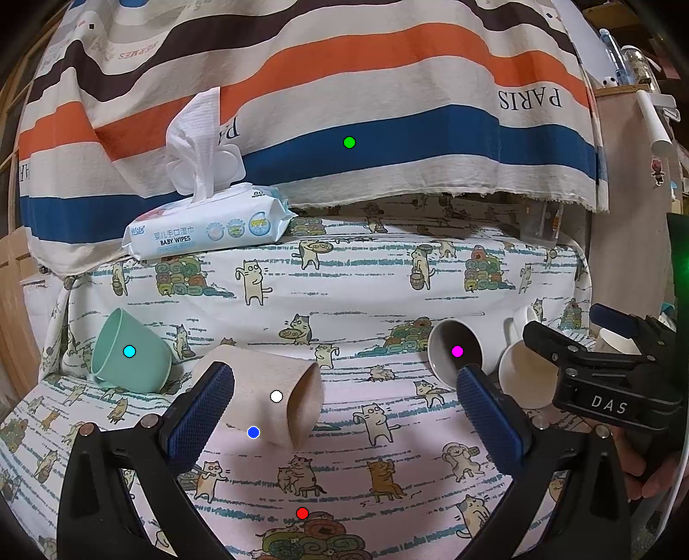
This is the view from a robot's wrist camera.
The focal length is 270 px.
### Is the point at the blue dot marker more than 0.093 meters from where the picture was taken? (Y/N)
Y

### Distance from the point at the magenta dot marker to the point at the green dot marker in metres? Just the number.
0.304

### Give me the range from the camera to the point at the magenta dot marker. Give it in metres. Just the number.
0.311

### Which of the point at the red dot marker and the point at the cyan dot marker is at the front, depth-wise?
point at the red dot marker

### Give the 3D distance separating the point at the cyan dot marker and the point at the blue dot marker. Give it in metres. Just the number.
0.173

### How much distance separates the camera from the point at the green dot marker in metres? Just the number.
0.310

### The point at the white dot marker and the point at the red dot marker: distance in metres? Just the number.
0.092

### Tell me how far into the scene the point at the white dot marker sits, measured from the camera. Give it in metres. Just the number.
0.177

